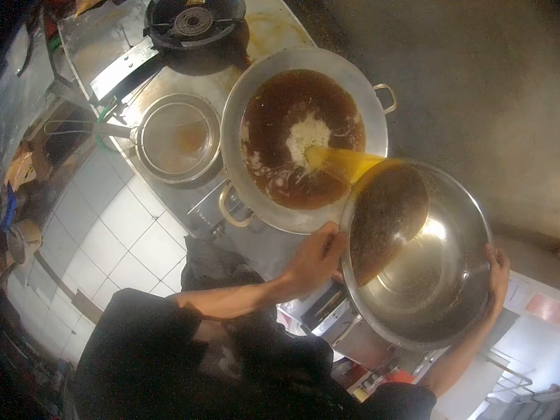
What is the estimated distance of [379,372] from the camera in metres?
1.475

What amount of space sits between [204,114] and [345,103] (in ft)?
1.353

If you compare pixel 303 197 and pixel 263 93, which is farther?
pixel 303 197

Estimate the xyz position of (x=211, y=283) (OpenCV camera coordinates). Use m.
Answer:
(-0.158, 0.167, 0.456)

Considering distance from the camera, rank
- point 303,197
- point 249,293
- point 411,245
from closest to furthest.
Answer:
point 249,293, point 411,245, point 303,197

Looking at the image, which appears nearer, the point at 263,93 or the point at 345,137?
the point at 263,93

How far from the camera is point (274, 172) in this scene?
1.695 ft

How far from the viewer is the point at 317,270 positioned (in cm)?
27.0

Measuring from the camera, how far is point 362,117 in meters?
0.574

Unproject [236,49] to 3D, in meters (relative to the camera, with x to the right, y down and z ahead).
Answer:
(-0.159, -0.526, 0.556)

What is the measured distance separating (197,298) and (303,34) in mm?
878

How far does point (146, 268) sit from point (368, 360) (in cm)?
197.1

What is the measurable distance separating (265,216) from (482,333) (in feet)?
1.772

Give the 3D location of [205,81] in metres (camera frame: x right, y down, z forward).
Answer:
(-0.249, -0.407, 0.576)

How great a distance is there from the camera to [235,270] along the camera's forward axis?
1.724 ft

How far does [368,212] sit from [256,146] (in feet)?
0.945

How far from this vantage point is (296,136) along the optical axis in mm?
516

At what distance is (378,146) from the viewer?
59.3 cm

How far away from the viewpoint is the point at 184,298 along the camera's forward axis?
0.278 metres

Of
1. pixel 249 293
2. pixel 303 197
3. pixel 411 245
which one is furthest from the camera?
pixel 303 197

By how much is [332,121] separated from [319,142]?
0.074 meters

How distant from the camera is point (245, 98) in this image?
1.434 feet
